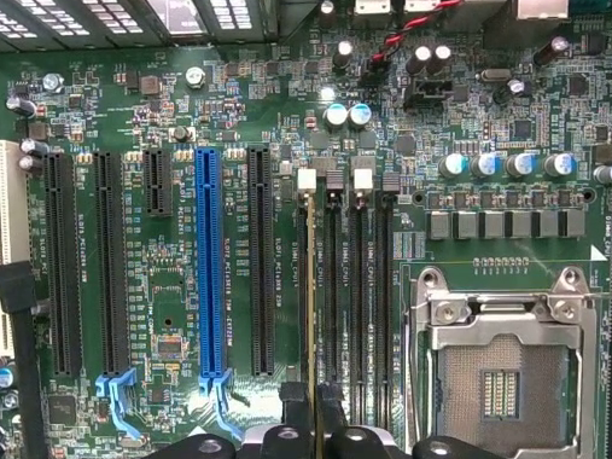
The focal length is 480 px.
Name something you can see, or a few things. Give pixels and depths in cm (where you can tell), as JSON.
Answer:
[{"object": "ram", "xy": [310, 312]}, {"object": "processor socket", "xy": [507, 371], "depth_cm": 19.3}]

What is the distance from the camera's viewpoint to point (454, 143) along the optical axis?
192mm

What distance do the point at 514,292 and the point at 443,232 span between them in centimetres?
3.9

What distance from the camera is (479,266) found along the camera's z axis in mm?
194

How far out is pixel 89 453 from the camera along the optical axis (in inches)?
7.63

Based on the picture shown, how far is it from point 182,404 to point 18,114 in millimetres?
136

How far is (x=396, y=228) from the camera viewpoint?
0.19 meters

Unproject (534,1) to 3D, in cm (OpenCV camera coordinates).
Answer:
(7.5, -7.5, 16.2)

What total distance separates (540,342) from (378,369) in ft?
0.21

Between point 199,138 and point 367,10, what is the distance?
7.9 cm

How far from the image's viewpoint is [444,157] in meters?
0.19

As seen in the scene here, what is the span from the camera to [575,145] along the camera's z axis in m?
0.19

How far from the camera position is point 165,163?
18.6 cm

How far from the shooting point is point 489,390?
194 millimetres

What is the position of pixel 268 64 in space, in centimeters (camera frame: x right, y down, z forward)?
(-1.5, -6.5, 19.0)
